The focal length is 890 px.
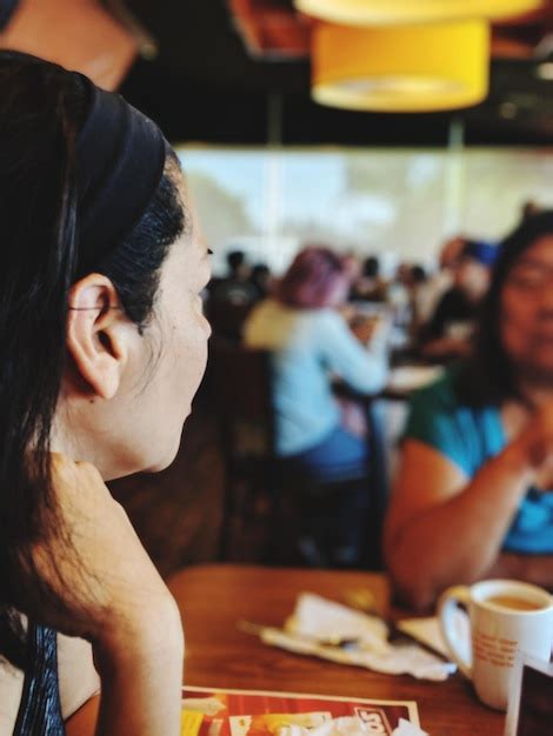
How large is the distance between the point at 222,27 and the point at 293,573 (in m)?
7.06

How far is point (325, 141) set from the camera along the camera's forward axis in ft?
42.9

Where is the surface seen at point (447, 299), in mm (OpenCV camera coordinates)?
(1088, -438, 5664)

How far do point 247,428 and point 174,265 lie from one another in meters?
2.91

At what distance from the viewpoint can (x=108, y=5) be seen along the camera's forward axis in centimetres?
544

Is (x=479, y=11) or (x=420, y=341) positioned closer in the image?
(x=479, y=11)

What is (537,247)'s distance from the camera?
164 cm

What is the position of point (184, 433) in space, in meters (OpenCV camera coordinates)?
(-0.08, 0.05, 0.73)

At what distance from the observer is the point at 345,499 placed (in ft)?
12.4

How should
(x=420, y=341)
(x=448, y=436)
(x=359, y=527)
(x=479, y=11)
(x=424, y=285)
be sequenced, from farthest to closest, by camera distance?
(x=424, y=285), (x=420, y=341), (x=359, y=527), (x=479, y=11), (x=448, y=436)

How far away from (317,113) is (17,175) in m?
12.8

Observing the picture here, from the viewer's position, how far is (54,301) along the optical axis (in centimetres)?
54

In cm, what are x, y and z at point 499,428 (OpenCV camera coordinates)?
(42, 12, 170)

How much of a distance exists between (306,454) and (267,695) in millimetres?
2794

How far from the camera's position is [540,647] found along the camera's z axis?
0.83 m

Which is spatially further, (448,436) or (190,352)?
(448,436)

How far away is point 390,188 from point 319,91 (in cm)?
879

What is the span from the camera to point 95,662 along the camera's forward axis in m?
0.59

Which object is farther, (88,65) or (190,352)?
(88,65)

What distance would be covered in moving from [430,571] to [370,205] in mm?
12257

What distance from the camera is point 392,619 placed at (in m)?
1.24

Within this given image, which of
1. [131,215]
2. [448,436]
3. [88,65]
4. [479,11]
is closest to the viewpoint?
[131,215]

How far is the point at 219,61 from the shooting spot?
357 inches
